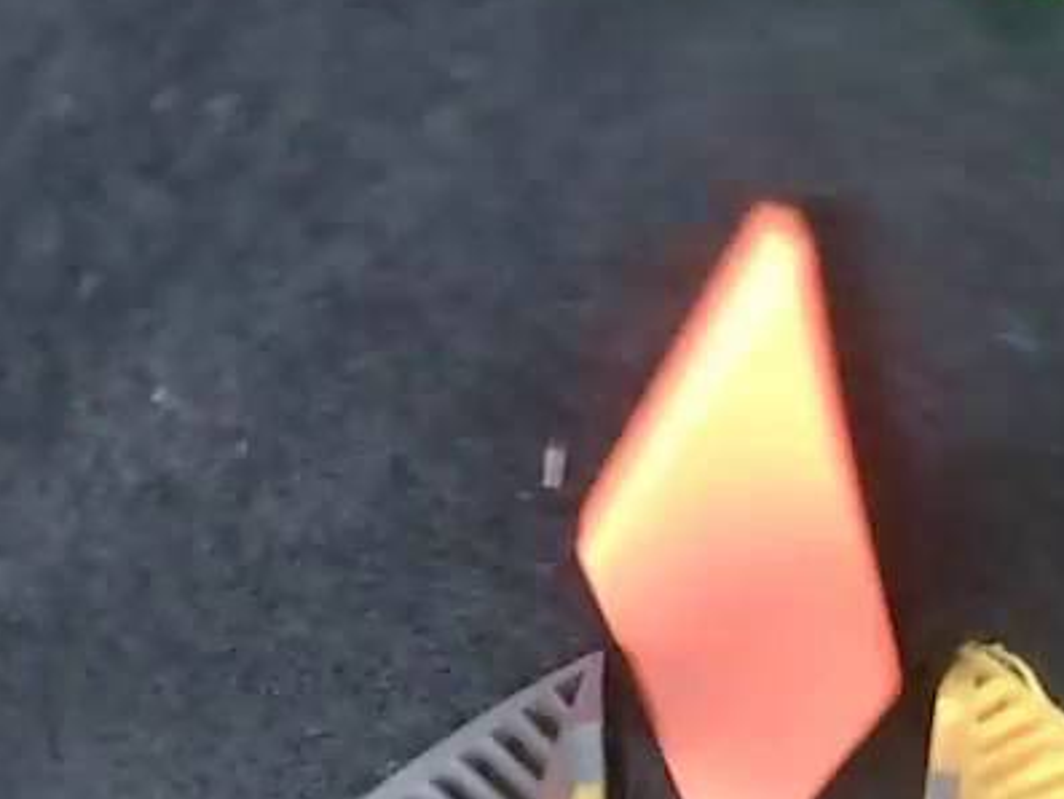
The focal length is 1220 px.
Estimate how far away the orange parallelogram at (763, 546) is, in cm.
11.1
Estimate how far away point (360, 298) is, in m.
0.105
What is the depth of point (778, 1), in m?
0.090
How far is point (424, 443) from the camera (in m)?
0.111
